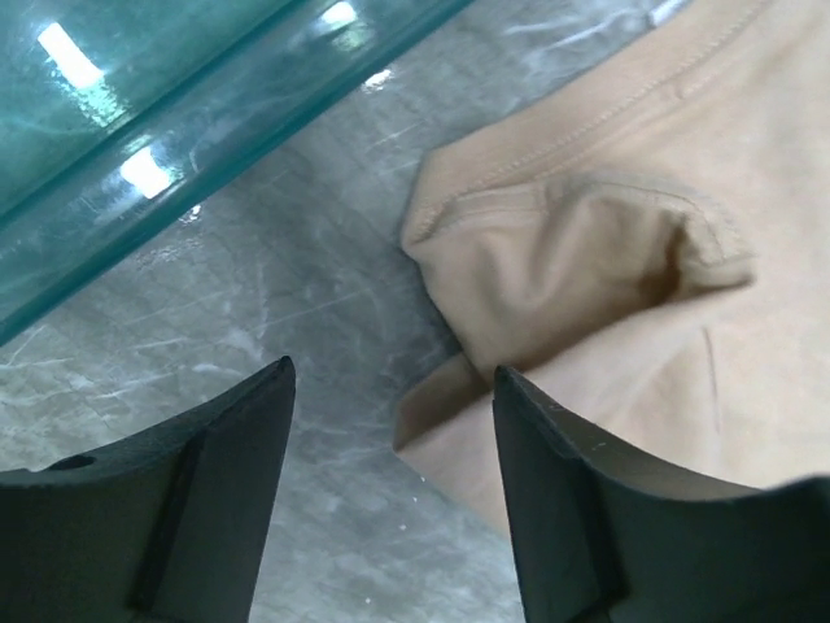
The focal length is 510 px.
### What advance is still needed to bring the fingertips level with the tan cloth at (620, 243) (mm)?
52 mm

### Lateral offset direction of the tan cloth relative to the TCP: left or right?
Right

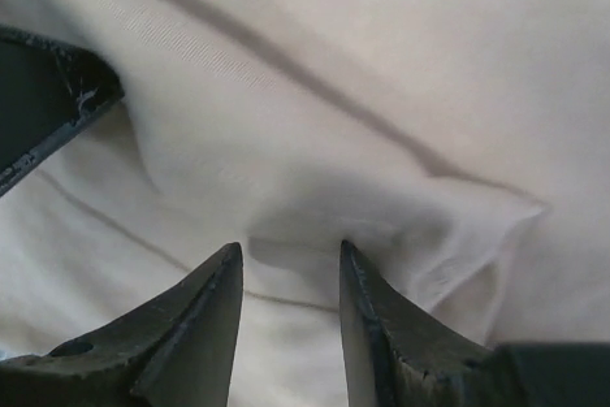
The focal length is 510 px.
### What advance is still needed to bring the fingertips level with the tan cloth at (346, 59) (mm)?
39 mm

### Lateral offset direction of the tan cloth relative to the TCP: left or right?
Right

